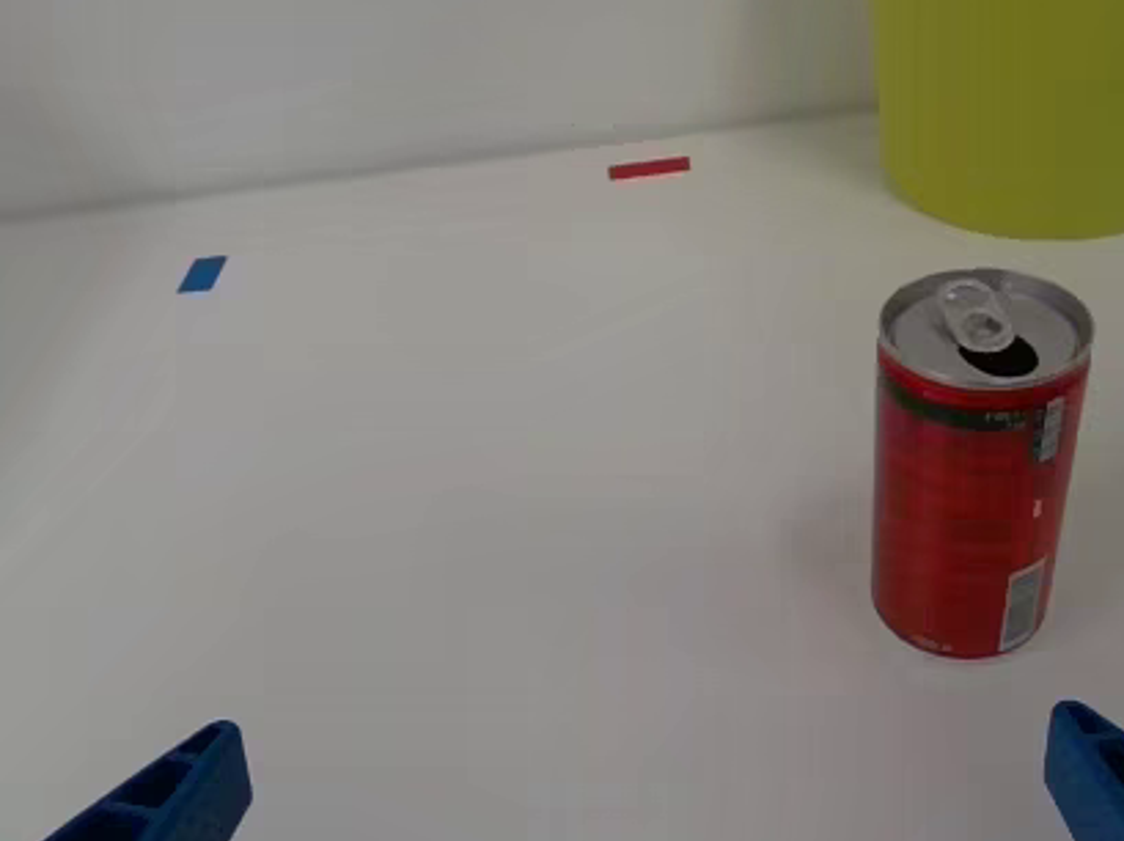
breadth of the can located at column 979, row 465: 4.9 cm
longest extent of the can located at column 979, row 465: 10.9 cm
